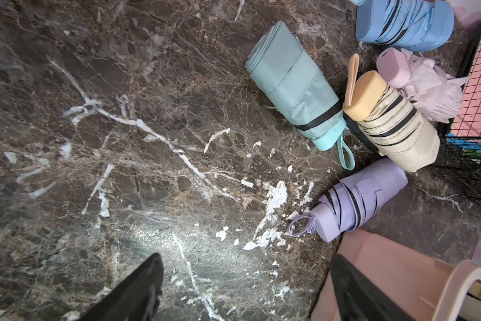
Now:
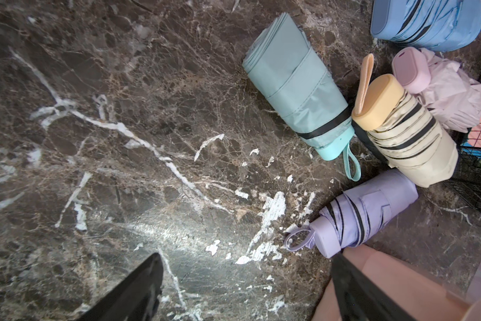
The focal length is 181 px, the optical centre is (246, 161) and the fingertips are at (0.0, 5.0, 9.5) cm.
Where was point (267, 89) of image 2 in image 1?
[267, 87]
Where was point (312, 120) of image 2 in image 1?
[308, 113]
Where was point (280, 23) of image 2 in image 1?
[276, 30]
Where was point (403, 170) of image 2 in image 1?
[391, 157]
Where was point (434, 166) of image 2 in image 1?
[418, 151]
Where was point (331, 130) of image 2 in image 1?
[325, 121]
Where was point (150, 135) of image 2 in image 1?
[165, 130]
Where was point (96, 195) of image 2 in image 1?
[117, 184]
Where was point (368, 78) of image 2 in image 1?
[354, 74]
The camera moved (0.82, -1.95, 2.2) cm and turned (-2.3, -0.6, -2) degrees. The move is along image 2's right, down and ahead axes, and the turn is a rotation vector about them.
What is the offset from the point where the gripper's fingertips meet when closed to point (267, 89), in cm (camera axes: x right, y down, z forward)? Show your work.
Same point in image 1: (267, 87)
Lens distortion: small, but non-square pixels can throw off triangulation
Depth ≈ 18.3 cm
Right of the camera ≈ 2.2 cm
Down from the camera ≈ -6.8 cm
From the fingertips = (right, down, depth) − fingertips = (2.2, -6.8, 18.3) − (0.0, 5.0, 9.5) = (2.2, -11.8, 8.8) cm
Between the fingers? no
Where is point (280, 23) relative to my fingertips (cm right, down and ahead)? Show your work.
Same point in image 1: (276, 30)
Lens distortion: small
Corrected for the turn = (276, 30) rotated by (2.3, 0.6, 2) degrees = (284, 20)
Disparity in x = 284 − 280 = 4 px, too small to triangulate
Depth ≈ 17.2 cm
Right of the camera ≈ 3.3 cm
Down from the camera ≈ -12.3 cm
From the fingertips = (right, down, depth) − fingertips = (3.3, -12.3, 17.2) − (0.0, 5.0, 9.5) = (3.3, -17.3, 7.7) cm
Between the fingers? no
